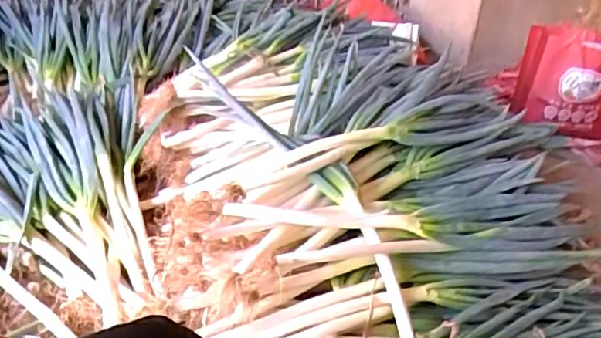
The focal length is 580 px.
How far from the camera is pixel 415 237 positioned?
0.980 m

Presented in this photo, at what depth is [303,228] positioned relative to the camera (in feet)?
3.107

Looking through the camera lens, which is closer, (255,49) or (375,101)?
(375,101)

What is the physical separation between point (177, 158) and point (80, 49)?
57.1 centimetres

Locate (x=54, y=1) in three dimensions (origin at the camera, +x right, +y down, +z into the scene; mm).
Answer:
(-739, -503, 1742)

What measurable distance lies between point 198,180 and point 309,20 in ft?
2.041

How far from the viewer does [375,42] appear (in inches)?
64.91

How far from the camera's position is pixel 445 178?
1.141 meters

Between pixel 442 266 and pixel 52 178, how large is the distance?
80.7 cm

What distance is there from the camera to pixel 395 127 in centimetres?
106.6

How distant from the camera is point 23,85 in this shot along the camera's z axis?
1637mm

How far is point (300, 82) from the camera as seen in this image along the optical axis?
1.338 meters

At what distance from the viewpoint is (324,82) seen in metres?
1.366

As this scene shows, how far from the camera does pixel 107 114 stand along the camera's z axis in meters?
1.350

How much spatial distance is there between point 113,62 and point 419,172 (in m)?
0.885

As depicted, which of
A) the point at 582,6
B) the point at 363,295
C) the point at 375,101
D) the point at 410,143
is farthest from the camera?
the point at 582,6

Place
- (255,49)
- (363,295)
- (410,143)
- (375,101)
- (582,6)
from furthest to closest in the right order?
1. (582,6)
2. (255,49)
3. (375,101)
4. (410,143)
5. (363,295)

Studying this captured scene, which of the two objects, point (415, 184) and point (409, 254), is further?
point (415, 184)

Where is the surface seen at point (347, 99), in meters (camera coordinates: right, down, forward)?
(0.093, -0.137, 1.153)

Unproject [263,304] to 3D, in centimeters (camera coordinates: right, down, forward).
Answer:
(-5.9, 21.9, 94.3)

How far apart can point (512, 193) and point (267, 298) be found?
1.751 feet

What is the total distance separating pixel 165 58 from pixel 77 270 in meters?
0.704
